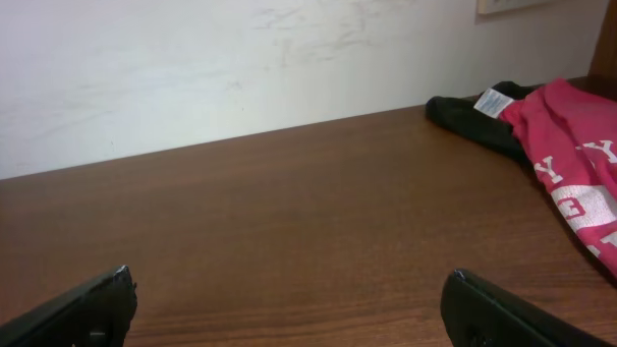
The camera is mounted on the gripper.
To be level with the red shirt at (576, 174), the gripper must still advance 0.23 m.
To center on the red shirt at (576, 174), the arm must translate right.
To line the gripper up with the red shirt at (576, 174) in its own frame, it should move 0.29 m right and 0.08 m down.
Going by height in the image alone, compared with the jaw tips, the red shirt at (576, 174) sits higher.
